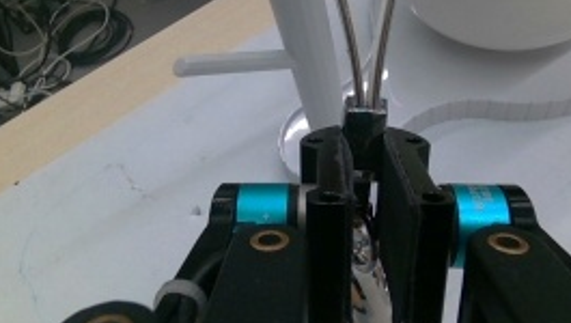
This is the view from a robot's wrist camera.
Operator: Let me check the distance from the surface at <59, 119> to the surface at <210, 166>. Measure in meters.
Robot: About 0.142 meters, straight-line.
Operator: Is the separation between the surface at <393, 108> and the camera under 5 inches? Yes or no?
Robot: no
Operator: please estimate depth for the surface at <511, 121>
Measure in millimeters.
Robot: The camera is 245 millimeters from the surface at <511, 121>.
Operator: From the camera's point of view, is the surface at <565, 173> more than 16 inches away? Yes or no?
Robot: no
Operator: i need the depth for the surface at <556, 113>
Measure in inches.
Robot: Estimated at 9.4 inches.
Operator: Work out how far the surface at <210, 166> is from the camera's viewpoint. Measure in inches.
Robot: The camera is 10.6 inches from the surface at <210, 166>.
